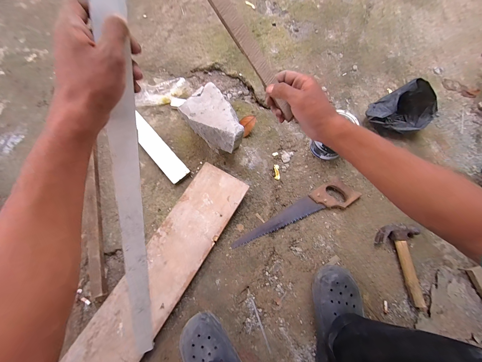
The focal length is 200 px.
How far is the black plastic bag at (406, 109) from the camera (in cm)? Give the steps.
Opposite edges: (373, 128), (435, 93)
True size ~ 24.4 cm
Size in the image = sqrt((435 - 373)**2 + (128 - 93)**2) = 71 px
Depth = focal length * true size / size in the image = 200 * 24.4 / 71 = 68.7 cm
